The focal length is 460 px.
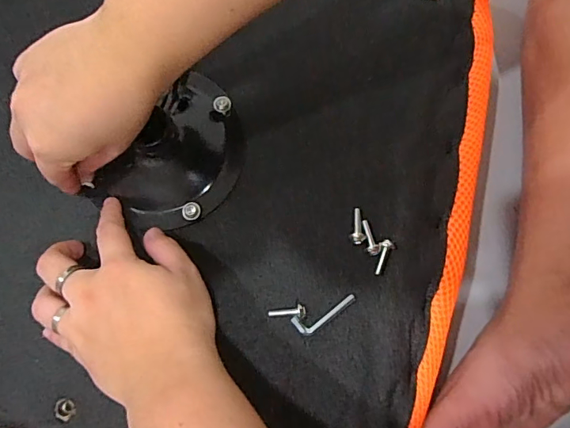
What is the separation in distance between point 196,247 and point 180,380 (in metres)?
0.13

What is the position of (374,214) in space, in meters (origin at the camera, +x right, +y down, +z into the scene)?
(0.063, 0.000, 0.333)

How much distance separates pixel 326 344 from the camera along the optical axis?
31.4cm

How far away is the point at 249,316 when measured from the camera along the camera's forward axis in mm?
314

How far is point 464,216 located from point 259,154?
15.5 cm

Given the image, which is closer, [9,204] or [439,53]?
[9,204]

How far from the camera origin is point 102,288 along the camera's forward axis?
253 mm

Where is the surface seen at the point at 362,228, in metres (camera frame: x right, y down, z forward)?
(0.054, 0.010, 0.327)

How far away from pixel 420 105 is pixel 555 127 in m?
0.10

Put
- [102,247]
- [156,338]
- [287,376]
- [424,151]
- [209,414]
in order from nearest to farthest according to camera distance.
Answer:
[209,414]
[156,338]
[102,247]
[287,376]
[424,151]

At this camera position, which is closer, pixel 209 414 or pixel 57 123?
pixel 209 414

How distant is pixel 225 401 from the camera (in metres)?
0.20

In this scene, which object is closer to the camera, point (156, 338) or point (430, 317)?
point (156, 338)

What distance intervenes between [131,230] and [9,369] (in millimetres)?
125

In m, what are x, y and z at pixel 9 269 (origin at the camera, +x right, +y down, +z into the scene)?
(-0.198, 0.040, 0.314)

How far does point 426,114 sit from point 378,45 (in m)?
0.07

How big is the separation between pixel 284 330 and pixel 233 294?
43mm

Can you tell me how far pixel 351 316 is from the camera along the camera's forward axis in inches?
12.54

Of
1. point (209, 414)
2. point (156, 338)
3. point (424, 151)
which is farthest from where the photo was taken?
point (424, 151)

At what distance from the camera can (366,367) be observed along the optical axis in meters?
0.31

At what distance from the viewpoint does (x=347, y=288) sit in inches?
12.70

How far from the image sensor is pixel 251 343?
310mm

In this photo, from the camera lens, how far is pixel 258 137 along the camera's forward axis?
0.35 metres
